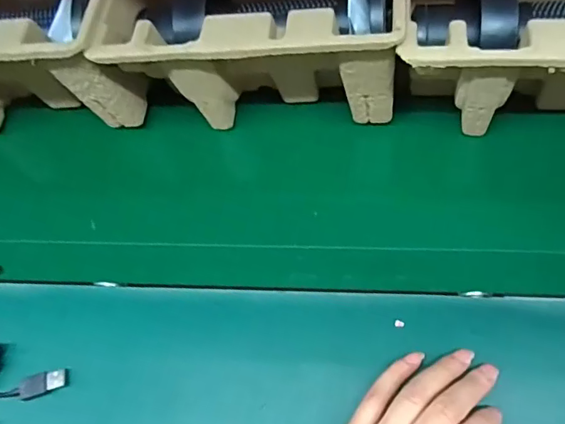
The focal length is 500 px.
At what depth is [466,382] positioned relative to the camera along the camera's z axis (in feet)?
0.985

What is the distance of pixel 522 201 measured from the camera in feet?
1.411

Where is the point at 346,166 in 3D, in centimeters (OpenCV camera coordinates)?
(6.2, -4.3, 46.9)

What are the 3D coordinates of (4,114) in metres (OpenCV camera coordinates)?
(-0.257, -0.093, 0.501)

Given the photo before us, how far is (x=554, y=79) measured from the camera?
366mm

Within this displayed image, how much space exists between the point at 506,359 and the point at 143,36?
33.3cm

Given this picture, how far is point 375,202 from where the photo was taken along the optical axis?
0.480 metres

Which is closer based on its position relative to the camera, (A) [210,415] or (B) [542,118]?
(A) [210,415]

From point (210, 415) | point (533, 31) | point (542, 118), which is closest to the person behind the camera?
point (533, 31)

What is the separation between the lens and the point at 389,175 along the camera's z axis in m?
0.466

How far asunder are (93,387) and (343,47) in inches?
11.73

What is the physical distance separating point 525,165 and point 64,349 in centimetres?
40.6

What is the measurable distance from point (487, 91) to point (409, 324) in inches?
6.88

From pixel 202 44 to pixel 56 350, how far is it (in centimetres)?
25.1

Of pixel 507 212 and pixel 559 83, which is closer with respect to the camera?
pixel 559 83

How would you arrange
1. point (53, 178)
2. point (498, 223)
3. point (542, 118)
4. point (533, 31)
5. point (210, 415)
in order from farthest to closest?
1. point (53, 178)
2. point (498, 223)
3. point (542, 118)
4. point (210, 415)
5. point (533, 31)

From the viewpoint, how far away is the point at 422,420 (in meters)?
0.284

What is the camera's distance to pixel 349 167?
46.9 cm

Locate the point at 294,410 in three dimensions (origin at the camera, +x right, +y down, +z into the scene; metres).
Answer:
(0.010, 0.133, 0.341)

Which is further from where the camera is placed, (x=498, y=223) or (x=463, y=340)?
(x=498, y=223)

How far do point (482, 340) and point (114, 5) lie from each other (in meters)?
0.361

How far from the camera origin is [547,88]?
37.5 cm

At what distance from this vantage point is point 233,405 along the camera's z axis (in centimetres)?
35.5
